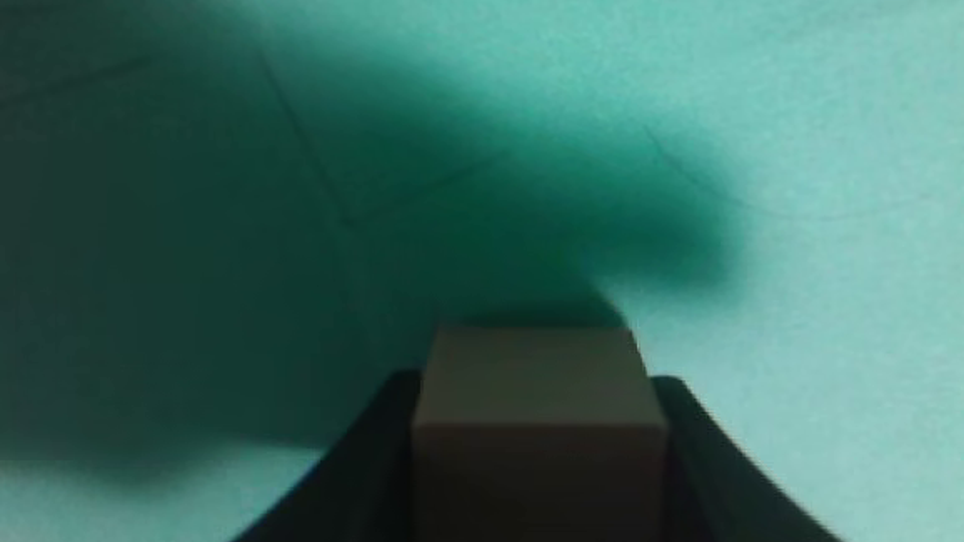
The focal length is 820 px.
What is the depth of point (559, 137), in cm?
12.4
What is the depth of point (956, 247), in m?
0.131
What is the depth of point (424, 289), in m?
0.127
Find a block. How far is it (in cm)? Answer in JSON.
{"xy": [539, 427], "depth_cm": 9.6}
